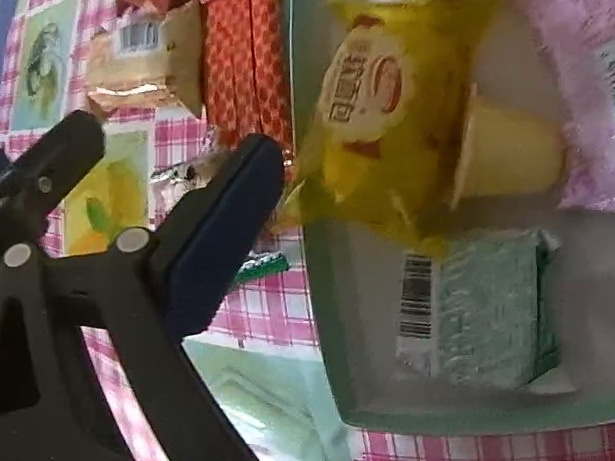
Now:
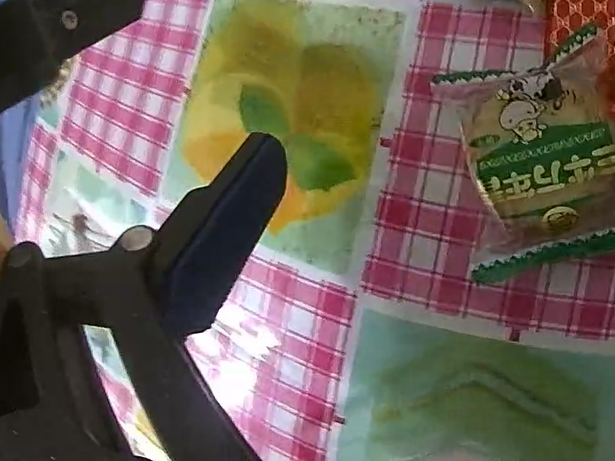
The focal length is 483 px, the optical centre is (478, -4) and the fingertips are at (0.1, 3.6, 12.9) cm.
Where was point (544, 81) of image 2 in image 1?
[186, 168]
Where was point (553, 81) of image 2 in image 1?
[190, 167]
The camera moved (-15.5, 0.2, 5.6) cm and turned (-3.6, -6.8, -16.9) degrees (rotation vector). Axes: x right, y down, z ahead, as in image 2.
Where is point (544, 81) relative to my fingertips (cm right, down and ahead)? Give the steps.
In image 1: (186, 168)
Lens distortion: too large to triangulate
Depth ≈ 15.4 cm
Right of the camera = (x - centre x) · depth / focal length = (544 - 478) · 15.4 / 483 = 2.1 cm
Down from the camera = (y - centre y) · depth / focal length = (81 - (-4)) · 15.4 / 483 = 2.7 cm
Offset = (right, down, depth) - fingertips = (2.1, 2.7, 15.4) - (0.1, 3.6, 12.9) = (2.0, -0.9, 2.5) cm
Is that point where the fingertips would close? no
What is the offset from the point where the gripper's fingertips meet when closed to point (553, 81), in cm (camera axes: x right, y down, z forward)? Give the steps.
In image 1: (190, 167)
Lens distortion: too large to triangulate
Depth ≈ 15.3 cm
Right of the camera = (x - centre x) · depth / focal length = (553 - 478) · 15.3 / 483 = 2.4 cm
Down from the camera = (y - centre y) · depth / focal length = (81 - (-4)) · 15.3 / 483 = 2.7 cm
Offset = (right, down, depth) - fingertips = (2.4, 2.7, 15.3) - (0.1, 3.6, 12.9) = (2.3, -0.9, 2.4) cm
Is that point where the fingertips would close? no
